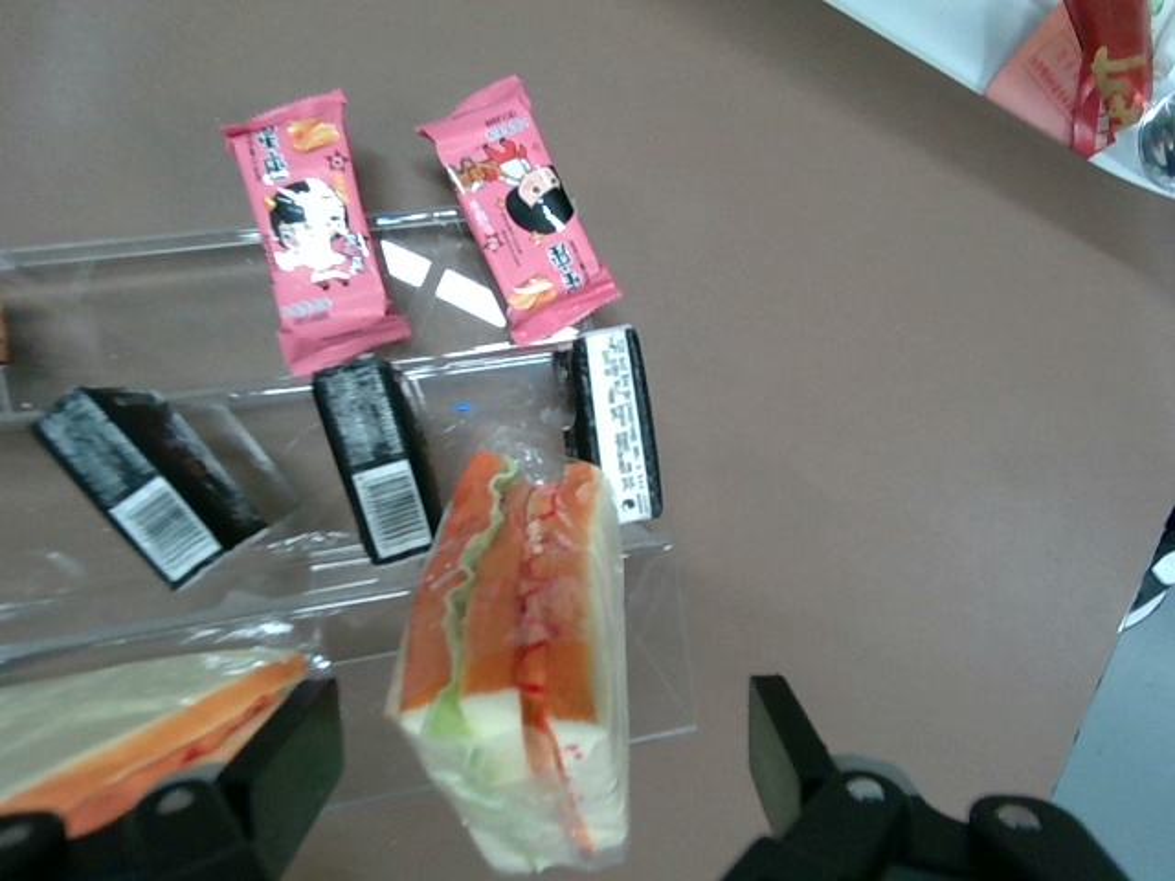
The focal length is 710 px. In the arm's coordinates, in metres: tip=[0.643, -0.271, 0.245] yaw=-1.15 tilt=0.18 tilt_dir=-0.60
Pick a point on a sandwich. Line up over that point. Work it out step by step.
Sandwich: at (518, 643)
Where the gripper would land: (551, 684)
Gap right in the image ≈ -0.006 m
Gap up in the image ≈ 0.006 m
Image right, in the arm's axes = (cos(yaw), sin(yaw)) = (cos(-1.15), sin(-1.15)) = (0.408, -0.913)
Image up, in the arm's axes = (-sin(yaw), cos(yaw)) = (0.913, 0.408)
Move = gap right × image right + gap up × image up = -0.006 × (0.408, -0.913) + 0.006 × (0.913, 0.408) = (0.003, 0.008) m
New position = tip + move = (0.643, -0.271) + (0.003, 0.008) = (0.646, -0.263) m
Distance to move = √(0.003² + 0.008²) = 0.009 m
Already lined up (within 0.02 m)? 0.009 < 0.02, so yes
